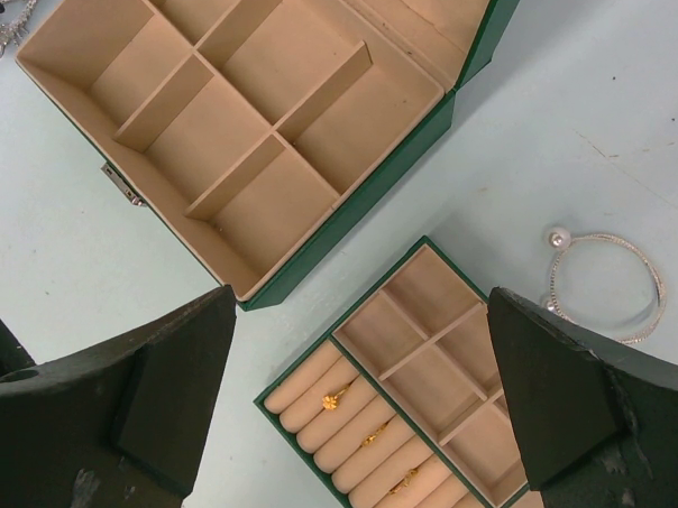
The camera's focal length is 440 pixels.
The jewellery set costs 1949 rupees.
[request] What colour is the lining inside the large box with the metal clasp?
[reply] Beige or light tan
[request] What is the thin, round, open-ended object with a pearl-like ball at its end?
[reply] It looks like a bracelet.
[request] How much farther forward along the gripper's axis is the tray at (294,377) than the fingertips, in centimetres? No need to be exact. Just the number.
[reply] 3
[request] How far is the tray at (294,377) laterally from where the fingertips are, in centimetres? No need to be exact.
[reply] 4 left
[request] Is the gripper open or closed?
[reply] The gripper is open.
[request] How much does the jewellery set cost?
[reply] The jewellery set costs 1949 rupees.
